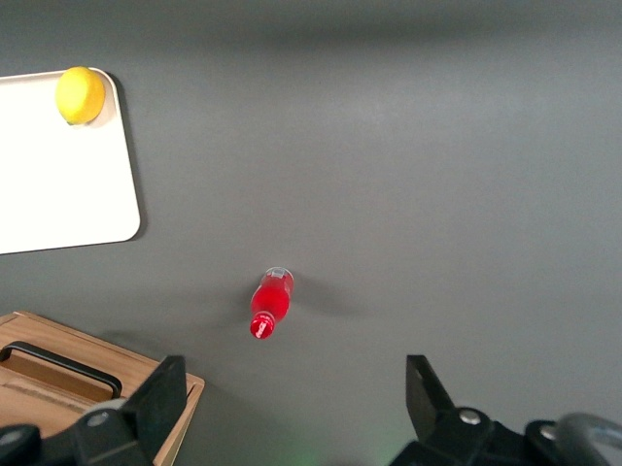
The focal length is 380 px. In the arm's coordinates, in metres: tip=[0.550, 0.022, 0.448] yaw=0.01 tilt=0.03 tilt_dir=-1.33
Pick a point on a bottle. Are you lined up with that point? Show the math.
Bottle: at (270, 298)
Spot straight below the gripper: (308, 221)
Offset right in the picture ~ -0.052 m
Offset up in the picture ~ -0.088 m
Picture right, in the arm's axes = (cos(yaw), sin(yaw)) = (cos(0.01), sin(0.01)) = (1.000, 0.010)
Picture up, in the arm's axes = (-sin(yaw), cos(yaw)) = (-0.010, 1.000)
Move = offset right * picture right + offset up * picture up = -0.052 * (1.000, 0.010) + (-0.088) * (-0.010, 1.000) = (-0.051, -0.089) m
Target = tip + move = (0.550, 0.022) + (-0.051, -0.089) = (0.499, -0.067) m
Length of the move = sqrt((-0.051)**2 + (-0.089)**2) = 0.103 m
Lined up (within 0.02 m)? 0.103 >= 0.02, so no
